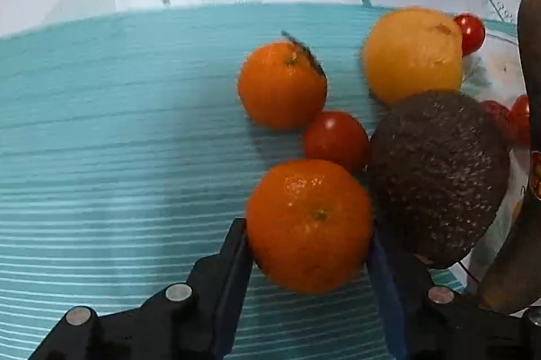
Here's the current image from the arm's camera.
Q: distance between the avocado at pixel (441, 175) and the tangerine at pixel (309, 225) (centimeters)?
As the crow flies, the avocado at pixel (441, 175) to the tangerine at pixel (309, 225) is 5.0 centimeters.
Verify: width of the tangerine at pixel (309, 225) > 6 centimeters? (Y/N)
N
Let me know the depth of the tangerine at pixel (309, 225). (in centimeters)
The tangerine at pixel (309, 225) appears at a camera distance of 10.1 centimeters.
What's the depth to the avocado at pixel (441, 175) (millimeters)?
Seen from the camera, the avocado at pixel (441, 175) lies at a depth of 113 millimeters.
